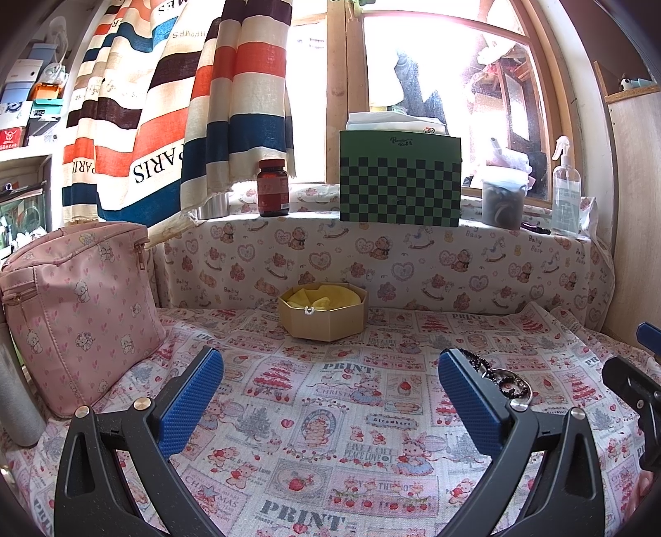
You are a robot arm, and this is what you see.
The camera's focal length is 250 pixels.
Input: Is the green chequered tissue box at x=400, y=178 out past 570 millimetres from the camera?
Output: no
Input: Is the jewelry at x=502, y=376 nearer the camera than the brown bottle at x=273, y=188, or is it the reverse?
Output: the jewelry
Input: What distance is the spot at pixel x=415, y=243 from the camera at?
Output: 370 millimetres
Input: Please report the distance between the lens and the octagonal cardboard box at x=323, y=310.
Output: 298 millimetres
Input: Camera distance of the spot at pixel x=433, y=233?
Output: 358 millimetres
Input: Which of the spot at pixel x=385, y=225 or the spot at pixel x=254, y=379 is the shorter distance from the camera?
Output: the spot at pixel x=254, y=379
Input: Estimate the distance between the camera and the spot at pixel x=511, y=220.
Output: 343 millimetres
